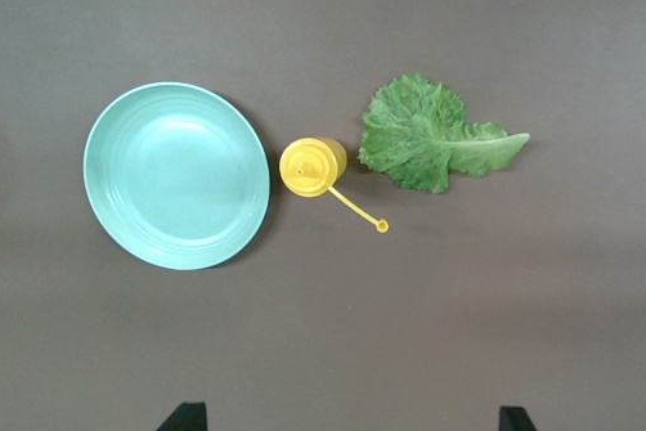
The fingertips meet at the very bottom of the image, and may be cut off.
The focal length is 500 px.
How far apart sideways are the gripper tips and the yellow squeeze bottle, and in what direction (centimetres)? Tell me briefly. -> From here, 4.7 centimetres to the left.
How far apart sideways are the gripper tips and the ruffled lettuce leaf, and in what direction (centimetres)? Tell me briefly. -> From here, 6.0 centimetres to the right.
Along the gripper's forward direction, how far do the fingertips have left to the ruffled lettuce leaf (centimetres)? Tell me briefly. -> I'd say 37.4 centimetres.
